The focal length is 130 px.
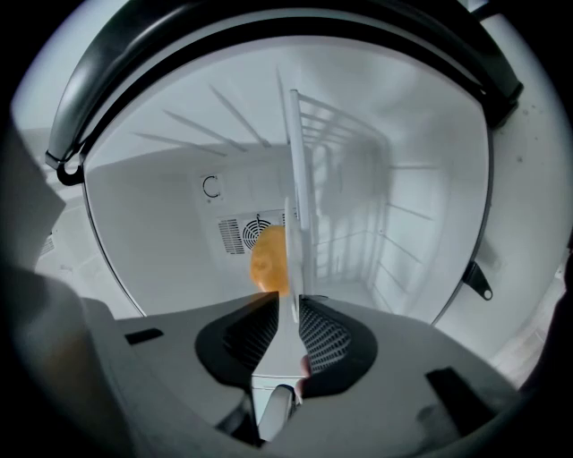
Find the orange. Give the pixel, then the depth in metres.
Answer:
(266,254), 0.150 metres

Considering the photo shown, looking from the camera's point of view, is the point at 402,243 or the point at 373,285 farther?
the point at 373,285

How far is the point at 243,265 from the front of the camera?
0.326m

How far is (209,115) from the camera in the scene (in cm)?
8.3

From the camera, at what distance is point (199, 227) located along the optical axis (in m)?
0.276

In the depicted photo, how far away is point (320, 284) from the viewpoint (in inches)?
13.25

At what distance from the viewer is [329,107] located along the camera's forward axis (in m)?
0.094

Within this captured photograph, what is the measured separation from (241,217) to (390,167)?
303 millimetres

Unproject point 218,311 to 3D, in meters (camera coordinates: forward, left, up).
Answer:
(0.063, 0.038, -0.048)

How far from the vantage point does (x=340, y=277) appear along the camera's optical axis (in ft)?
1.084

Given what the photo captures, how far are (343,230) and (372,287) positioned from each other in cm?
16.0

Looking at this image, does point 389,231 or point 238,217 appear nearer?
point 389,231

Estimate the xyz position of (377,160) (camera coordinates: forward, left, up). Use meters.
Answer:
(0.213, -0.171, 0.125)

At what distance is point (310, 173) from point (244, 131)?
15.2 cm

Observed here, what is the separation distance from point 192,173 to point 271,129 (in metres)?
0.213

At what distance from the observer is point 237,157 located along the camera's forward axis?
23.4cm

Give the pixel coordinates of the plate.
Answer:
[292, 259]

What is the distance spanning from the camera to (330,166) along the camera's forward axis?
24.2 centimetres

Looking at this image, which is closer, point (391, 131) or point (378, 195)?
point (391, 131)
